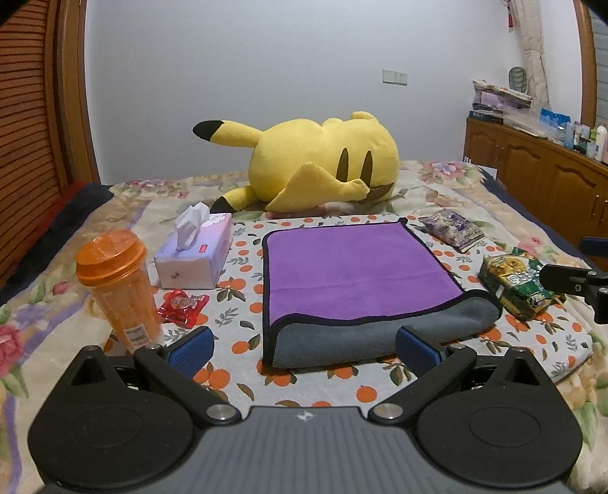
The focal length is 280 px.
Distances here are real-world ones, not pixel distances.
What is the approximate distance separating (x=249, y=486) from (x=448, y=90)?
2.144 m

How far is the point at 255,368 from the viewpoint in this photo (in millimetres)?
286

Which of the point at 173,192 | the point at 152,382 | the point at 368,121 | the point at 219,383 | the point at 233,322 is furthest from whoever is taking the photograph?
the point at 173,192

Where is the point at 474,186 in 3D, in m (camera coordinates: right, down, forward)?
(0.626, -0.286, 0.893)

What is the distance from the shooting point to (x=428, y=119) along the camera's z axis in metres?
1.613

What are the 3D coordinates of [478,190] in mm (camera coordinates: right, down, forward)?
(622, -265, 867)

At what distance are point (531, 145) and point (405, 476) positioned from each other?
5.729 ft

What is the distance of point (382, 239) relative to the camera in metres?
0.521

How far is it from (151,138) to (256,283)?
1.609 meters

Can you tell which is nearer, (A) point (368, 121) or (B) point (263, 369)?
(B) point (263, 369)

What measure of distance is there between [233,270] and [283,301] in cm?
11.8

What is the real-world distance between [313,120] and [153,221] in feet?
4.160

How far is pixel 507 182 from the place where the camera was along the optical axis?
1.360m

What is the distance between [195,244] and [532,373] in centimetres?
41.2

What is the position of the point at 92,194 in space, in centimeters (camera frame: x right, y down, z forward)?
(-65.3, -20.9, 66.1)

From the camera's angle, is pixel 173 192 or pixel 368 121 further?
pixel 173 192

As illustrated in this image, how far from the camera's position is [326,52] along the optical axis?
133.3 cm

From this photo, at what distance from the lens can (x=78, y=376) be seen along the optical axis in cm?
6.4

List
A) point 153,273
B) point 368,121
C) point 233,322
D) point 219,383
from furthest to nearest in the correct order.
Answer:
point 368,121 → point 153,273 → point 233,322 → point 219,383

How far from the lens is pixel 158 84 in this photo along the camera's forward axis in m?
1.283

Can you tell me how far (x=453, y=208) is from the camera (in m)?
0.699

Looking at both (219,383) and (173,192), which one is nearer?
(219,383)

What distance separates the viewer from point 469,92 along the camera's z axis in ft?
4.912
